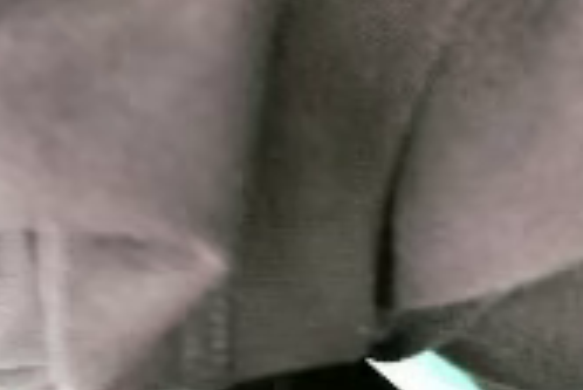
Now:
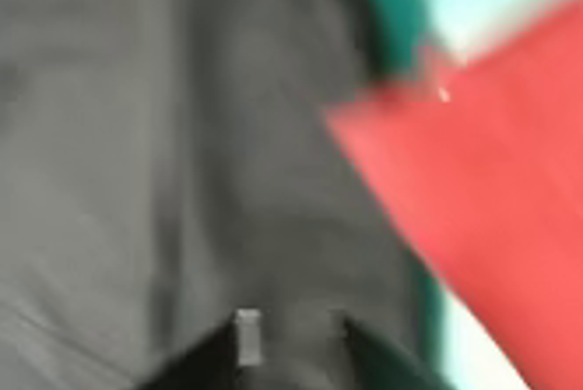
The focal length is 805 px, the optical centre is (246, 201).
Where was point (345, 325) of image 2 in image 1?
on the gripper
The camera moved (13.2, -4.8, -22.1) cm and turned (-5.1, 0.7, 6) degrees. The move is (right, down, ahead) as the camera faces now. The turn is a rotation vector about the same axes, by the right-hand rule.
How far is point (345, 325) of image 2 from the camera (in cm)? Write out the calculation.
Same point in image 1: it moves with the camera, so can't triangulate
Depth by eye ≈ 15.8 cm
